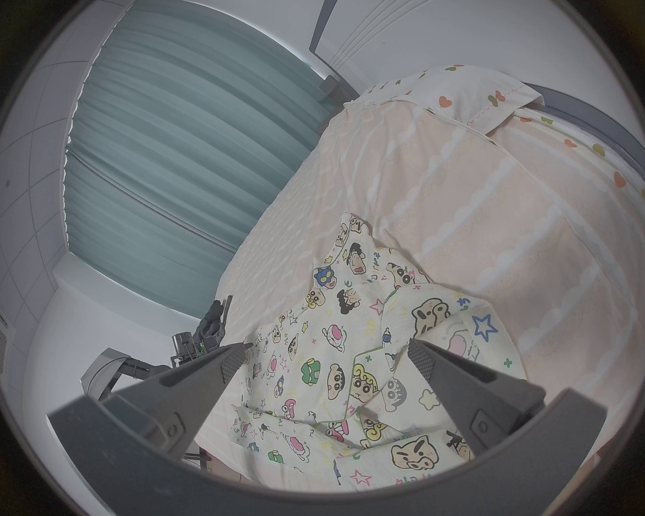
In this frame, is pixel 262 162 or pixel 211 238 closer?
pixel 262 162

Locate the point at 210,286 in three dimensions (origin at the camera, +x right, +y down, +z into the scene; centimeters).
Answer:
(-141.5, 36.7, 195.4)

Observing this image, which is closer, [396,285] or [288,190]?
[396,285]

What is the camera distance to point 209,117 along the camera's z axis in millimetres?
947

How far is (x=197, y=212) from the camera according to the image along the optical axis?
1.393 meters

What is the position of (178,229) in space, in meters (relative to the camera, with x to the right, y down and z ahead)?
(-1.433, -0.284, 1.419)

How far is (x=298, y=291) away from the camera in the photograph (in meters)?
0.416

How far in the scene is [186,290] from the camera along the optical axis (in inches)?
74.36

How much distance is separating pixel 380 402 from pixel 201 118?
1767mm

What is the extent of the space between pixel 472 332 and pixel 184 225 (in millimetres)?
2012

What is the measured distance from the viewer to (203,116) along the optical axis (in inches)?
36.39

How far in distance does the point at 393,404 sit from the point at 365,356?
6.8 centimetres

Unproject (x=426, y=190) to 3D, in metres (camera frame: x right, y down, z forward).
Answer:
(0.146, -0.094, 0.212)

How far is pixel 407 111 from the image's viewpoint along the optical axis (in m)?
0.213

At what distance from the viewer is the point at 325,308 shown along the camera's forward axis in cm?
31.7

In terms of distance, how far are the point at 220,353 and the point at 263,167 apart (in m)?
1.539

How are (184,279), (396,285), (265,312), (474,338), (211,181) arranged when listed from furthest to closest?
1. (184,279)
2. (211,181)
3. (265,312)
4. (396,285)
5. (474,338)

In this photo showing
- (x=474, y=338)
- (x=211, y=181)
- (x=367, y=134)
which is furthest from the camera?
(x=211, y=181)

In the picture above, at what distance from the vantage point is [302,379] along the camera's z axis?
0.272 metres

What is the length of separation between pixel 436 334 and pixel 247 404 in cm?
48.9

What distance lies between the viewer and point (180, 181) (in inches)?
46.30

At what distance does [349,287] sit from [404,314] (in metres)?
0.124
